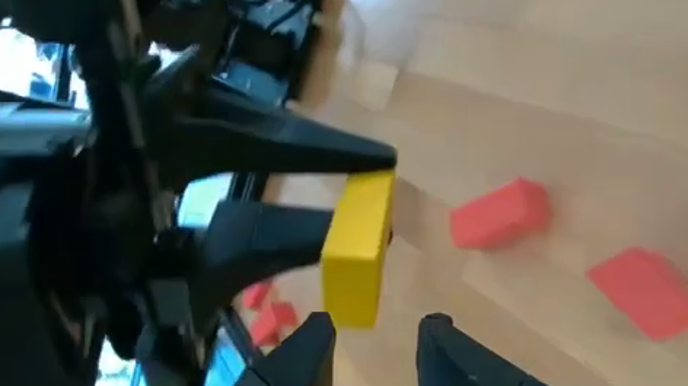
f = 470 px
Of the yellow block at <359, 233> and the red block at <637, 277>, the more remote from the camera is the red block.
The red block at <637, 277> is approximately 3.3 centimetres in width.
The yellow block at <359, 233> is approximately 1.7 centimetres in width.
